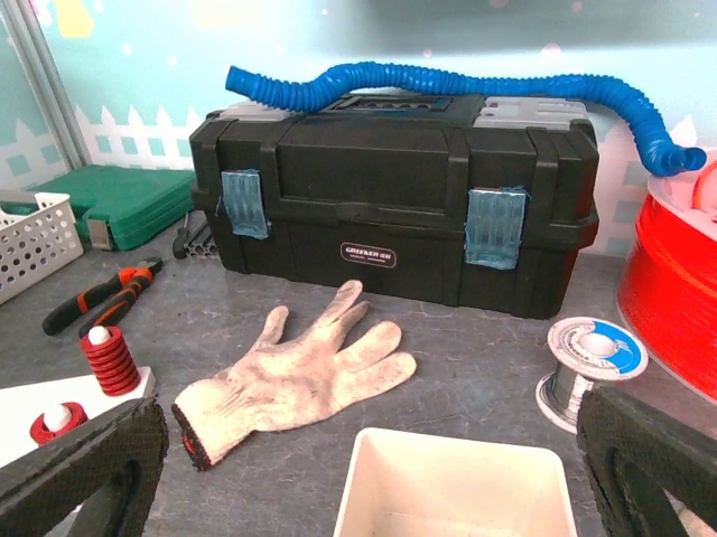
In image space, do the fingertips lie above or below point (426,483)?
above
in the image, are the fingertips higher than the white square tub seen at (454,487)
yes
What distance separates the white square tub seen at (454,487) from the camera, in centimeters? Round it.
26
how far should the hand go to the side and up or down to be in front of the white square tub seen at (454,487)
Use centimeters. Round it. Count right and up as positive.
6, -16
